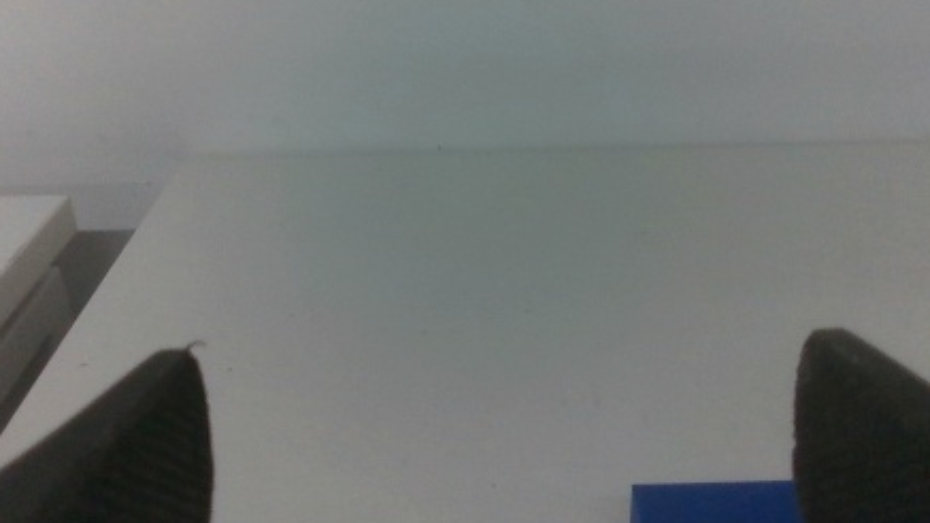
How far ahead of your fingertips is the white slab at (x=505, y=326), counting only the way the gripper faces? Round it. 12 inches.
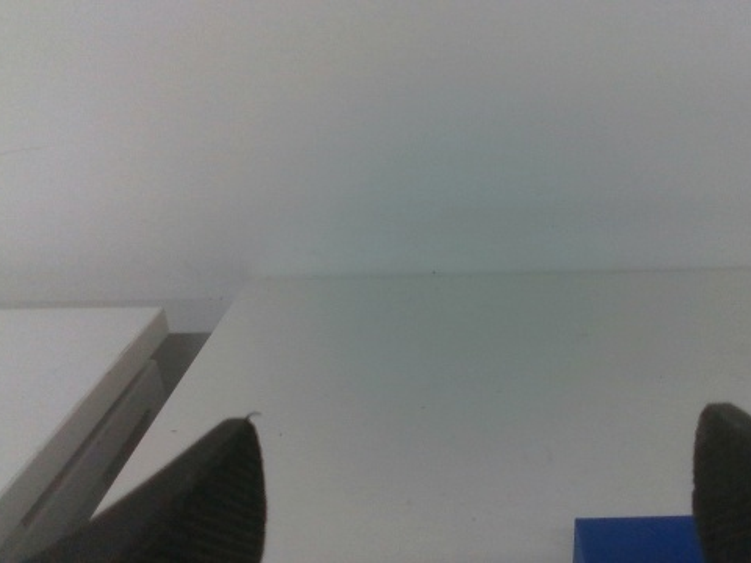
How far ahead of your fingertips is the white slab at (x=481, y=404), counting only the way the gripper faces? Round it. 12 inches.
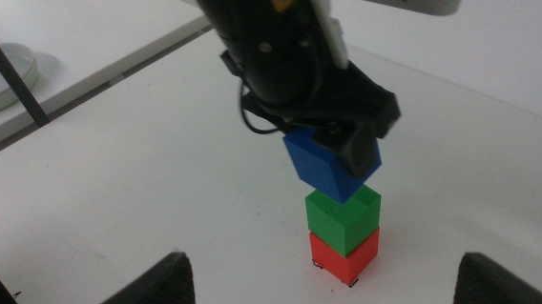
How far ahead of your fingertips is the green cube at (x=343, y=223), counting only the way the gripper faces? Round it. 9 inches.
